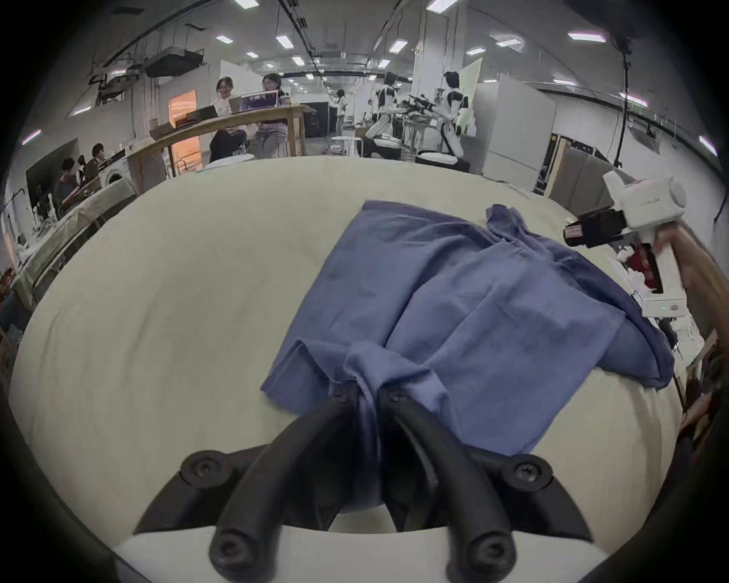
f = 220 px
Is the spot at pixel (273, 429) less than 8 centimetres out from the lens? No
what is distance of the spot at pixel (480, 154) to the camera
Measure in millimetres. 2381 millimetres
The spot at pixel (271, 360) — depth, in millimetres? 134 millimetres
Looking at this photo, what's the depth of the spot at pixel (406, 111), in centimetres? 239.9 centimetres
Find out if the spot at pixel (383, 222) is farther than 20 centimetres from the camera Yes
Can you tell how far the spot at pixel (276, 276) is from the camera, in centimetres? 19.5 centimetres
